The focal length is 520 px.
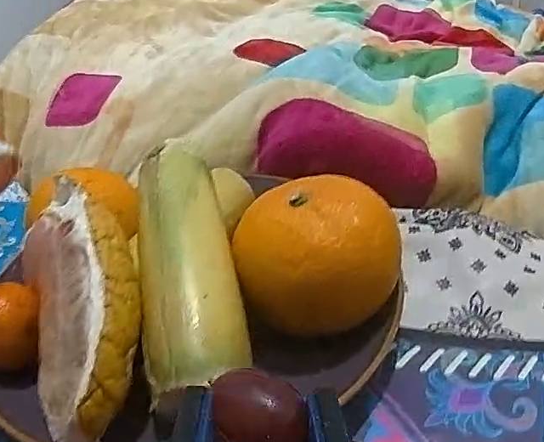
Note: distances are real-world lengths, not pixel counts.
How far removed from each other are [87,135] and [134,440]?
44.4 cm

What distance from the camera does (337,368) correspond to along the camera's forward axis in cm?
18.4

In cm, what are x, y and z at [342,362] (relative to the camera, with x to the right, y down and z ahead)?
(2.6, 5.1, 18.5)

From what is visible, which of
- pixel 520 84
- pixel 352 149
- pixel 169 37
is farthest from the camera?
pixel 169 37

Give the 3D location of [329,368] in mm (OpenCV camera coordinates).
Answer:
(21, 54, 186)

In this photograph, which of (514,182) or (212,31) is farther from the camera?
(212,31)

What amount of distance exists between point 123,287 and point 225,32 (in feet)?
2.09

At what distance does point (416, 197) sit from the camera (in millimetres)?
415

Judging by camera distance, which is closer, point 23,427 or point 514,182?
point 23,427

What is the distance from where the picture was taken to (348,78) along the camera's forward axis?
0.50 metres

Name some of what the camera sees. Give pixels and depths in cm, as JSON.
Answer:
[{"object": "dark plum", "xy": [261, 414], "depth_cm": 10.6}, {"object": "crowded plate", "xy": [354, 370], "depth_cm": 17.7}]

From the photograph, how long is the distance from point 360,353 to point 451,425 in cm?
4.3

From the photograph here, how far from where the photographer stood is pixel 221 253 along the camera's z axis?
184 mm

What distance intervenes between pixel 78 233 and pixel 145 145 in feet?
1.14

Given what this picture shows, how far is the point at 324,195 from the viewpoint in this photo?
7.61 inches

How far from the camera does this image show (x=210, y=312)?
163mm

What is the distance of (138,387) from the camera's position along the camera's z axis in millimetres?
172

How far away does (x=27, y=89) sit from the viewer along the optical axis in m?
0.66
